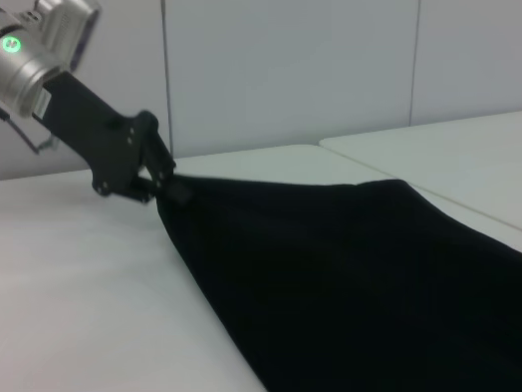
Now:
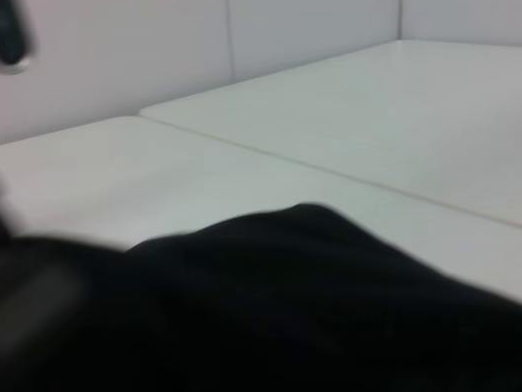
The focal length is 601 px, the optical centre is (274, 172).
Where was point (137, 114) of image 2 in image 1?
[317, 143]
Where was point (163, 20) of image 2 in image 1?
[354, 59]
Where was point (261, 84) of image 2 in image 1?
[437, 128]
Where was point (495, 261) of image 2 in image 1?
out of view
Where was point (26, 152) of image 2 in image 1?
[221, 165]
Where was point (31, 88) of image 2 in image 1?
[231, 109]
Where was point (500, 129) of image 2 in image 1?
out of view
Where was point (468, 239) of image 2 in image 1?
out of view
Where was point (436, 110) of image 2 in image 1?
out of view
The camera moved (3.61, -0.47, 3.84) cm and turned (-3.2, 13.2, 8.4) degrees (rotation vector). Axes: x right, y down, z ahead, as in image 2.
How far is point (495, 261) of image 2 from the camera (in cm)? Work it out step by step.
Same point in image 1: out of view, so can't triangulate
Depth by eye ≈ 37.3 cm
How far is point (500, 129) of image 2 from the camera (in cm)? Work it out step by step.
Same point in image 1: out of view, so can't triangulate
Depth by eye ≈ 61.5 cm
